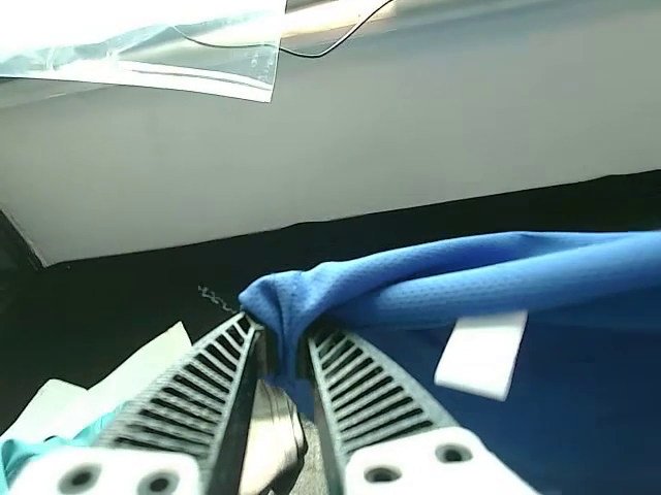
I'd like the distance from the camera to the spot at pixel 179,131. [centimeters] 65.8 centimeters
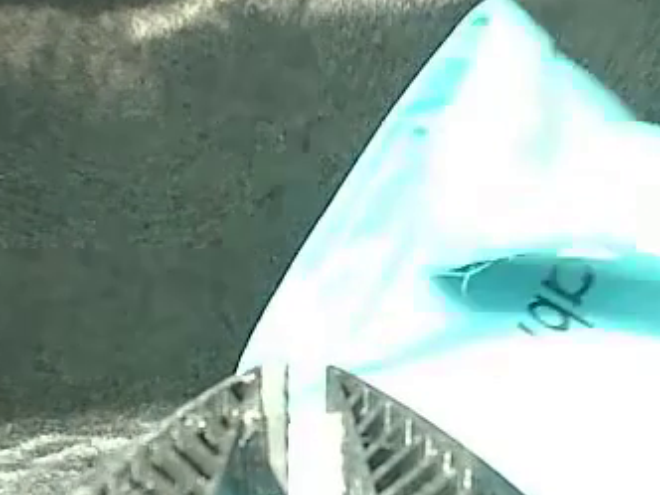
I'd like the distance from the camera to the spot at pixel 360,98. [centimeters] 24.2 centimeters
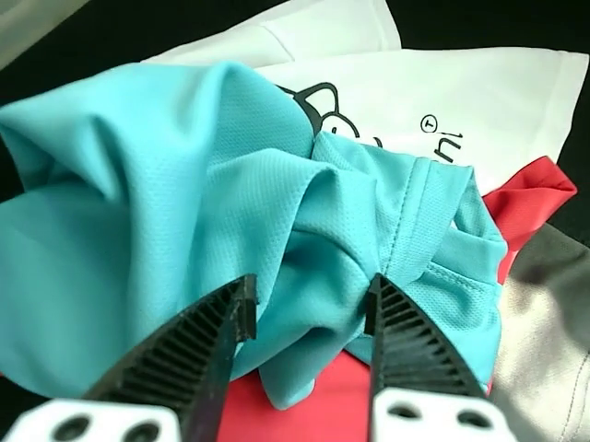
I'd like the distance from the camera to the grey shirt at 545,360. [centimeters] 20.8 centimeters
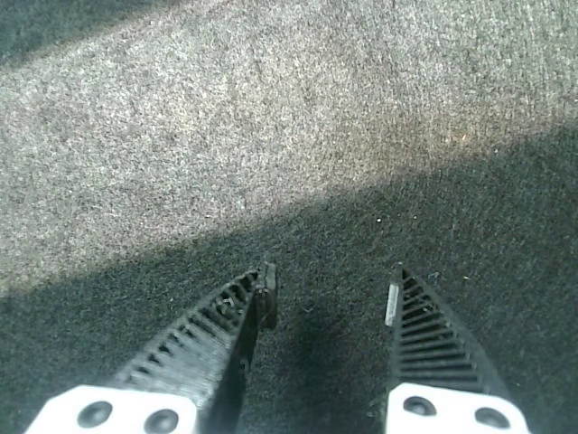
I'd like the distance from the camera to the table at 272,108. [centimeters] 15.9 centimeters
